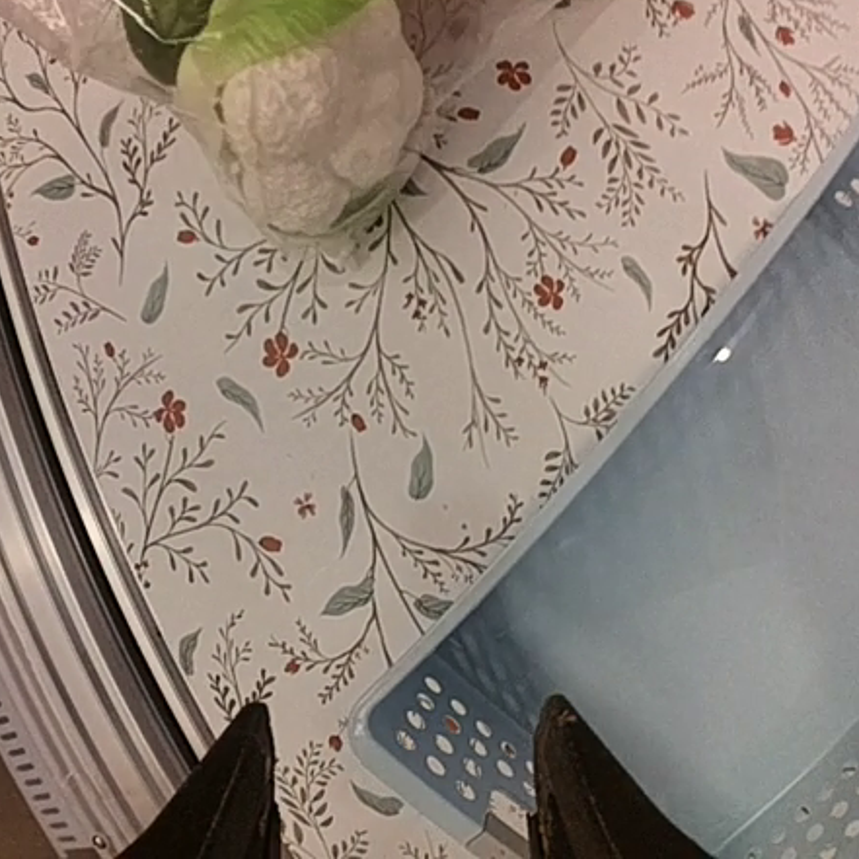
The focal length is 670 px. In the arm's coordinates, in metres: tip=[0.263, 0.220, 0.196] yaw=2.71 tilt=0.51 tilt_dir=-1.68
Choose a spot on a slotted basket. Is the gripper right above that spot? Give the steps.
Slotted basket: pixel (766, 587)
Spot straight below the gripper: (476, 530)
Error right in the picture ≈ 0.130 m
Error up in the picture ≈ -0.031 m
Picture right, in the arm's axes = (cos(yaw), sin(yaw)) = (cos(2.71), sin(2.71)) = (-0.908, 0.418)
Picture up, in the arm's axes = (-sin(yaw), cos(yaw)) = (-0.418, -0.908)
Move = error right × picture right + error up × picture up = 0.130 × (-0.908, 0.418) + (-0.031) × (-0.418, -0.908) = (-0.105, 0.082) m
Target = tip + move = (0.263, 0.220) + (-0.105, 0.082) = (0.158, 0.302) m
Distance to move = √((-0.105)² + 0.082²) = 0.133 m
Lined up (within 0.02 m)? 0.133 ≥ 0.02, so no
